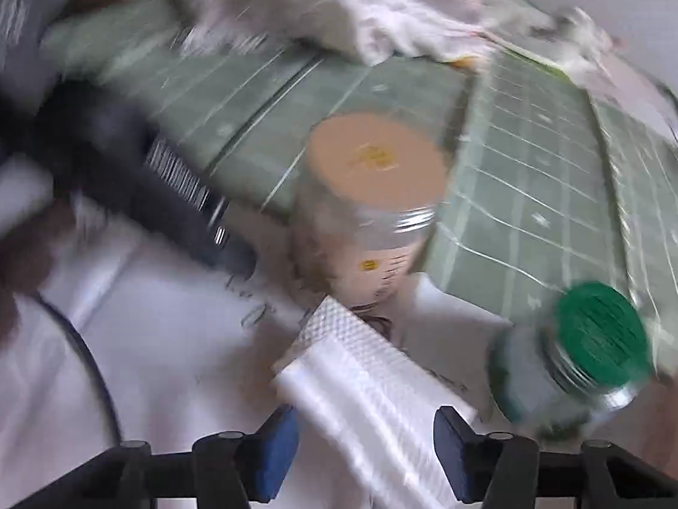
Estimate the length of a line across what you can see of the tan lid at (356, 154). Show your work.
Actual size ≈ 7.0 cm
Edge pixels: (308, 139), (445, 184)
Size in the image = √((445 − 308)² + (184 − 139)²) = 144 px
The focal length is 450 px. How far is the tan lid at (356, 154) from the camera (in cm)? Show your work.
Distance = focal length × actual size / size in the image = 450 × 7.0 / 144 = 21.9 cm
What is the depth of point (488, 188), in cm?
37.2
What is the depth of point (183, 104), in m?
0.344
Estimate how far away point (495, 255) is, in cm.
32.8
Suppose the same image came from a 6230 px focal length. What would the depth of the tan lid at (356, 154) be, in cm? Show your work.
Distance = focal length × actual size / size in the image = 6230 × 7.0 / 144 = 302.8 cm
